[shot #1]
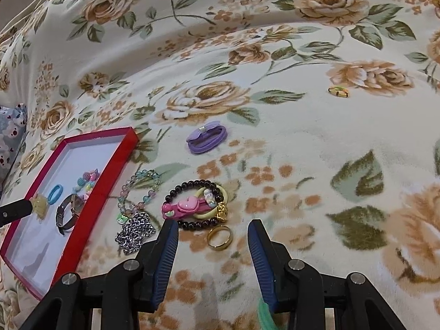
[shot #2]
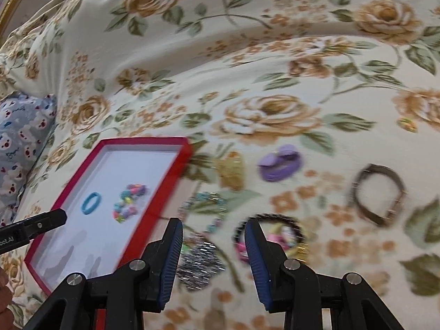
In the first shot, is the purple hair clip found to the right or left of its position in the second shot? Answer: left
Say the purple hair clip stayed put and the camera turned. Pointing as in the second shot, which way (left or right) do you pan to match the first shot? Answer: right
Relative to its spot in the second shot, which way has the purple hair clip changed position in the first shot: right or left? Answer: left
